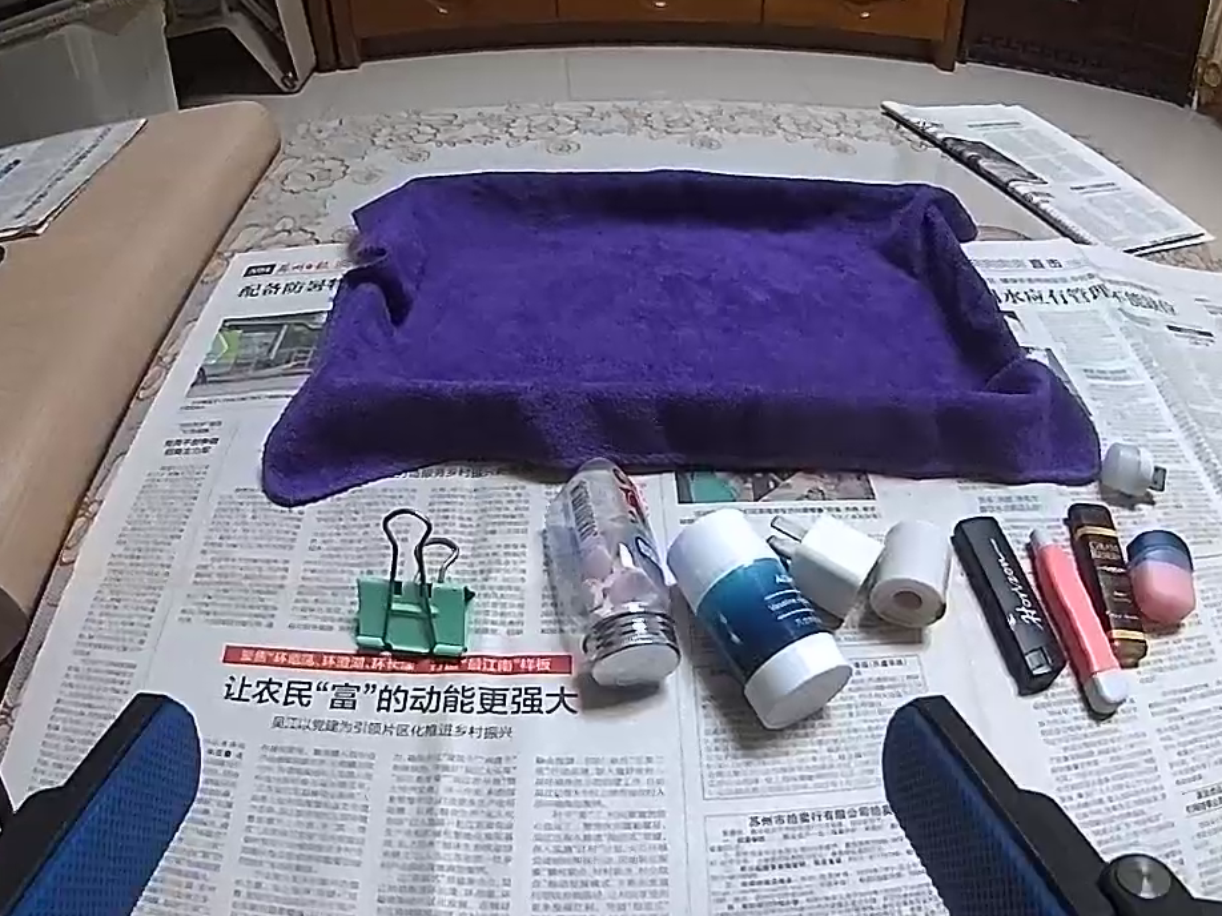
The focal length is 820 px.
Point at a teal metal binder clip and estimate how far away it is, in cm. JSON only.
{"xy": [419, 615], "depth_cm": 29.5}
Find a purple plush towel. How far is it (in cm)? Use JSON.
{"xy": [671, 316], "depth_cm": 42.7}
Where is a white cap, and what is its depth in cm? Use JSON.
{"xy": [811, 670], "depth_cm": 24.5}
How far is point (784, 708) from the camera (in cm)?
25.2
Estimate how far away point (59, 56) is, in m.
1.146
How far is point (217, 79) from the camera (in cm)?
202.3
